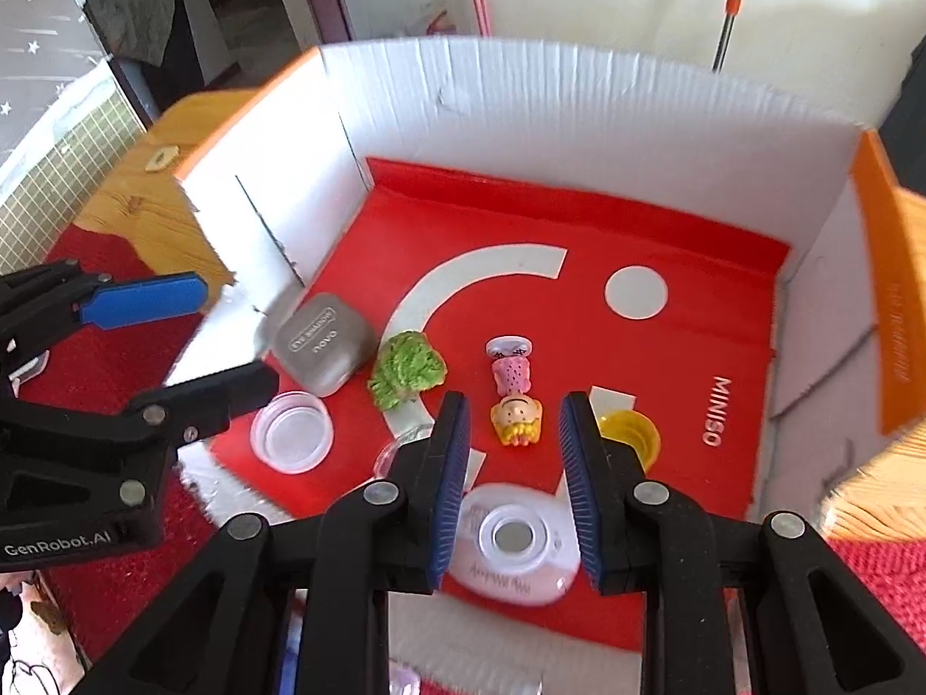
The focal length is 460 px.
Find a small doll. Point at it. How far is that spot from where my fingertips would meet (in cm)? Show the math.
Where the fingertips would meet: pixel (515, 415), depth ≈ 12.9 cm
Small doll: pixel (516, 417), depth ≈ 18.4 cm
Ahead = object depth - fingertip depth = 18.4 - 12.9 = 5.5 cm
Right of the fingertips ≈ 0.1 cm
Down from the fingertips ≈ 1.7 cm
Total distance = sqrt(ahead^2 + right^2 + down^2) = sqrt(5.5^2 + 0.1^2 + 1.7^2) = 5.8 cm
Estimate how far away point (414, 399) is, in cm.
20.7
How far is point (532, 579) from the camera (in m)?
0.14
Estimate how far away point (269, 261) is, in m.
0.23
